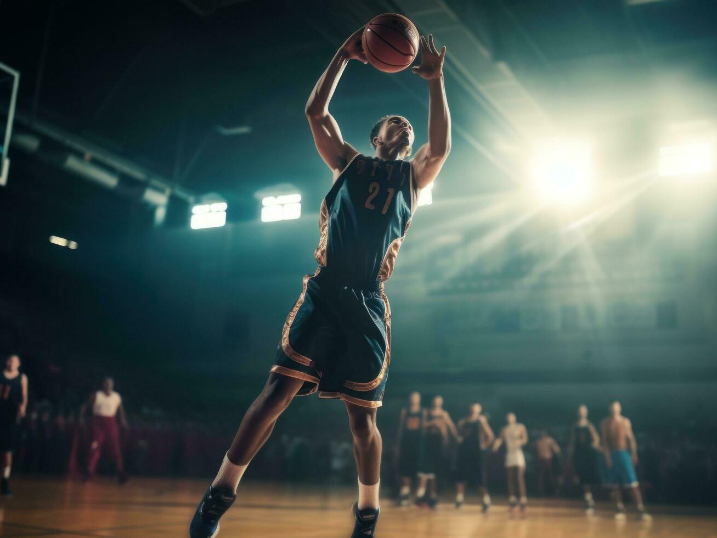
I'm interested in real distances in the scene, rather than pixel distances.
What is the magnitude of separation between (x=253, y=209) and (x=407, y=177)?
48.3ft

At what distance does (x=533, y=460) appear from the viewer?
13036 millimetres

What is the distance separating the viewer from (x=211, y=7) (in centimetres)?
852

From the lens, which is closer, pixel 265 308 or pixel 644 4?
pixel 644 4

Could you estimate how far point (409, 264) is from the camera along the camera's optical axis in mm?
15871

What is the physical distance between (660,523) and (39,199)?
13.6 meters

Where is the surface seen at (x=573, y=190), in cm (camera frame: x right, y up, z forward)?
(448, 163, 1357)

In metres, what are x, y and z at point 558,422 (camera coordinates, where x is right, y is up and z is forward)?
(4.22, -3.24, 13.78)

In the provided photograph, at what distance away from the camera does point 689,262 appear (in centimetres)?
1304

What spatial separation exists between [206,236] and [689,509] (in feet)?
41.9

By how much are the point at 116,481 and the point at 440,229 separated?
8.64 meters

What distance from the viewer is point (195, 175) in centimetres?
1672

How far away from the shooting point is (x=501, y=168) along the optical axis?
12680 mm

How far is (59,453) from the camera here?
44.2 ft

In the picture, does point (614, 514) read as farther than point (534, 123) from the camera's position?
No

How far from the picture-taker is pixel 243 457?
252 cm

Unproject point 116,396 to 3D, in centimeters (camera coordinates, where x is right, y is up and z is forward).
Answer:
(-357, -187, 987)

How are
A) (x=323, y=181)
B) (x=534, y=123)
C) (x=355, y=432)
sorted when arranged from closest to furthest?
(x=355, y=432)
(x=534, y=123)
(x=323, y=181)

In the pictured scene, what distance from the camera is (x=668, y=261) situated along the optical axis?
13.1m

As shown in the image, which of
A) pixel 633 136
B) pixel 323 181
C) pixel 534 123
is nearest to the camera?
pixel 534 123

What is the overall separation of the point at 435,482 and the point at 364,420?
7.57 metres

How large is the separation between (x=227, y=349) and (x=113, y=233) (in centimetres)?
440
